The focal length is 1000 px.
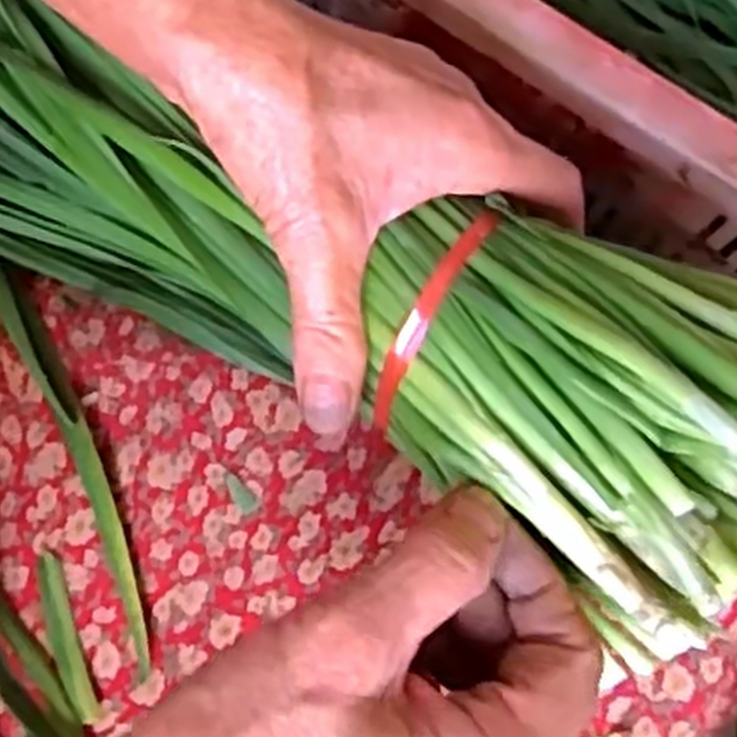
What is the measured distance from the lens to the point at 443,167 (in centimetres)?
27.5

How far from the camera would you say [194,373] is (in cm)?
35.4

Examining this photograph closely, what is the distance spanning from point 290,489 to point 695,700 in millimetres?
150

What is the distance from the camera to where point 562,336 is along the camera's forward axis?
260 millimetres

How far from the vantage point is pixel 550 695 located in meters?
0.25

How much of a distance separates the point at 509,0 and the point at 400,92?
0.12m

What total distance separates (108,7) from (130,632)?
207 millimetres

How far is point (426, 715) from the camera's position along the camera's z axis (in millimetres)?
237

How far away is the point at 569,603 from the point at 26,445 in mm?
197

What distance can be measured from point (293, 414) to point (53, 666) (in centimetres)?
11.8

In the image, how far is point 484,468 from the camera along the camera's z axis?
0.27 meters

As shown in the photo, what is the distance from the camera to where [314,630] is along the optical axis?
9.14 inches

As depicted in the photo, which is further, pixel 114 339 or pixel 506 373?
pixel 114 339

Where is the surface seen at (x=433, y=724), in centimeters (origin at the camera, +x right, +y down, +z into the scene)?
(1.3, 7.8, 23.6)

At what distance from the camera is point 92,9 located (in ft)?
0.83

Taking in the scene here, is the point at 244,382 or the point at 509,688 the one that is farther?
the point at 244,382

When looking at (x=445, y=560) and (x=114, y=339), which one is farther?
(x=114, y=339)

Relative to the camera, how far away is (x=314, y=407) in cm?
27.9

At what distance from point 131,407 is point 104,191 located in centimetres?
8.1

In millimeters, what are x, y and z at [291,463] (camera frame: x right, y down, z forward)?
(-28, 32, 352)

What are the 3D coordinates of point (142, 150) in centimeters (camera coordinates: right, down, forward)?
(-7.1, -6.8, 30.2)
